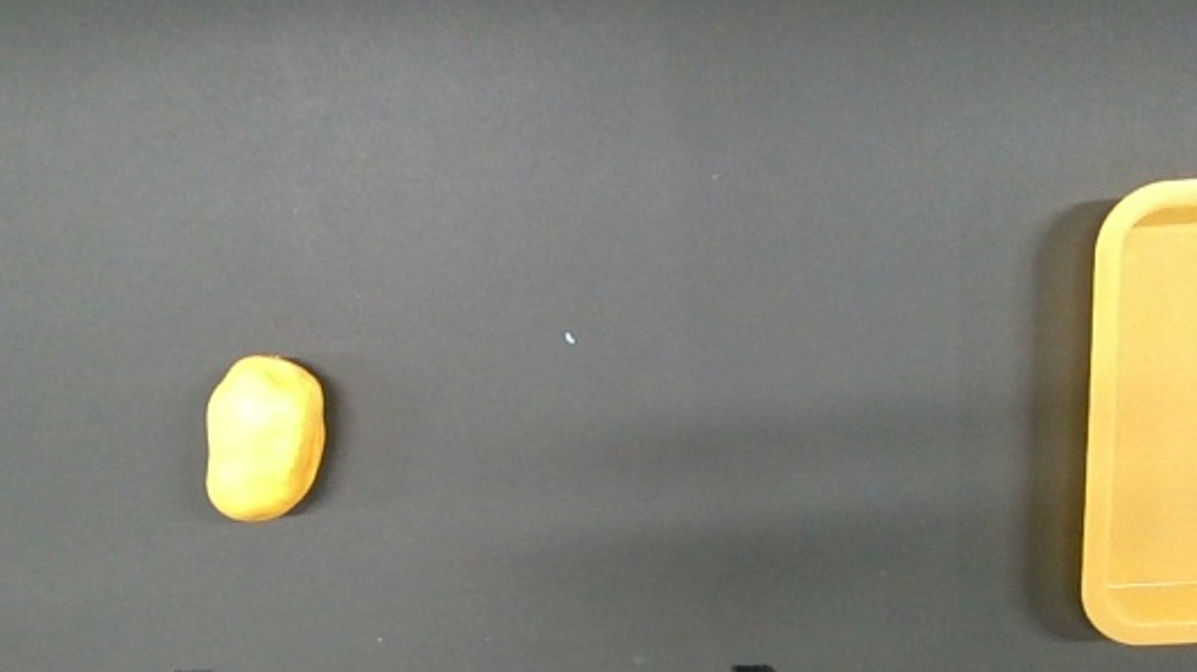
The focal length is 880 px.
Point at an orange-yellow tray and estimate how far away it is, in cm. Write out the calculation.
Location: (1166, 507)
Edge pixels: (1165, 184), (1165, 641)
Span in the image = 641 - 184 = 457 px
Real span ≈ 25.9 cm
Depth = focal length × real span / span in the image = 880 × 25.9 / 457 = 49.9 cm
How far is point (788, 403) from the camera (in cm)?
51.4
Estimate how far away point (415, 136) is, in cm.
49.3
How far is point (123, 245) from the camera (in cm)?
50.6
